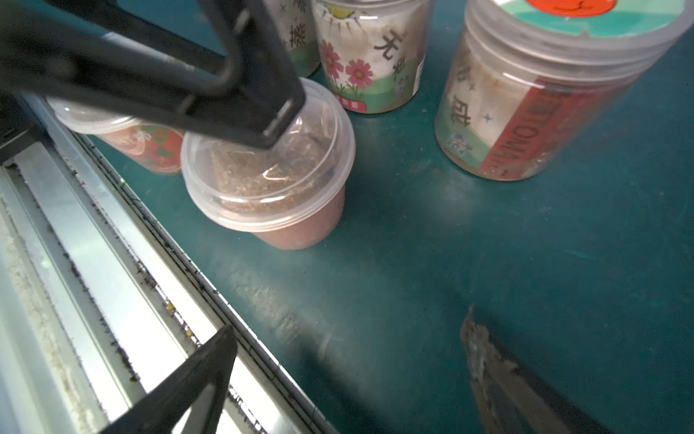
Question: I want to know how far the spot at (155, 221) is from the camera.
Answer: 18.1cm.

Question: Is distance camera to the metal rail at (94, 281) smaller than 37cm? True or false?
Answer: True.

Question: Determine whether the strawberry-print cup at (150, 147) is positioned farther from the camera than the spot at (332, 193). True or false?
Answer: True.

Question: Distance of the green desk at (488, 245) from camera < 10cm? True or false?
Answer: False.

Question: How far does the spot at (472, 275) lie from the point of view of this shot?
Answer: 14.4cm.

